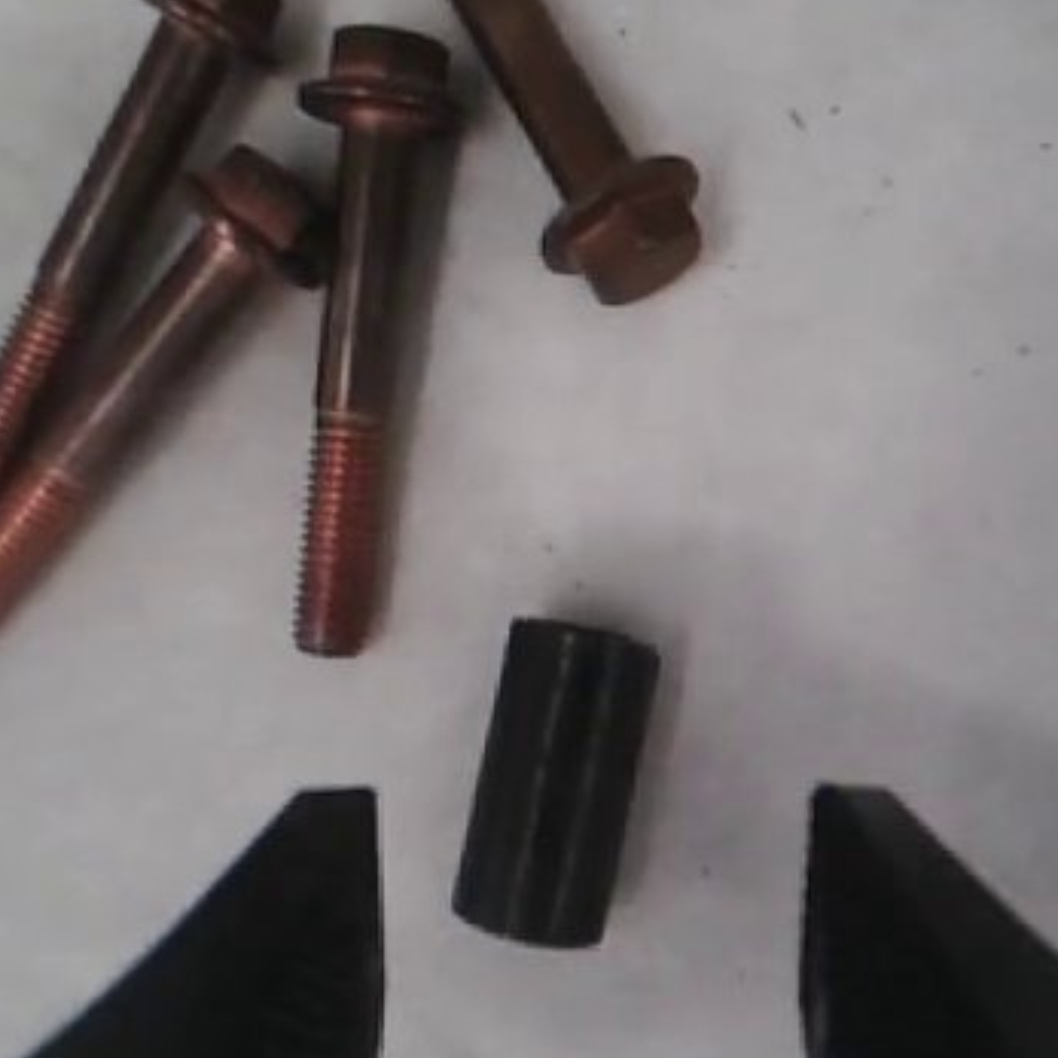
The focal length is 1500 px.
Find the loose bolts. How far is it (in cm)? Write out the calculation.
Pixel: (355, 349)
Endpoints: (373, 620), (377, 29)
Apparent span = √((377 − 373)² + (620 − 29)²) = 591 px
True span ≈ 6.6 cm
Depth = focal length × true span ÷ apparent span = 1500 × 6.6 ÷ 591 = 16.8 cm
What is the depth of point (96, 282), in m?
0.177
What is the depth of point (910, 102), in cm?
16.6
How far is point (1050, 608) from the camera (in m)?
0.161
